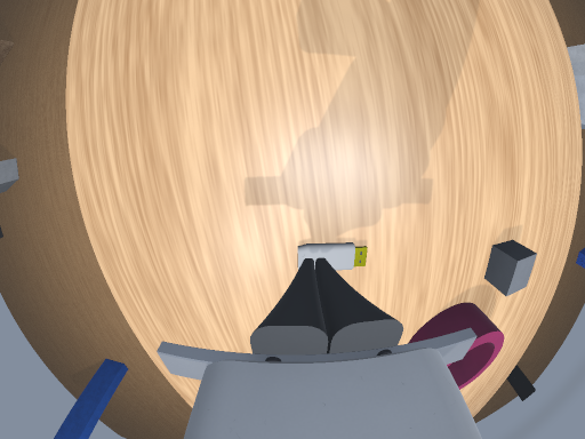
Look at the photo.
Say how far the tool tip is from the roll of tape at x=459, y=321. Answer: 15.3 cm.
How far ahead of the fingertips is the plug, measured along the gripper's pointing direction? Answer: 2.2 cm.
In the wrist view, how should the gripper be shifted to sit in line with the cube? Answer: Right by 17.3 cm, down by 1.3 cm.
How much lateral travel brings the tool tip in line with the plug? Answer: Right by 1.5 cm.
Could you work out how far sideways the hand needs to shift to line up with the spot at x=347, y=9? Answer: Right by 2.4 cm.
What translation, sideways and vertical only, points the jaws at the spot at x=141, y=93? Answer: Left by 11.9 cm, up by 11.2 cm.
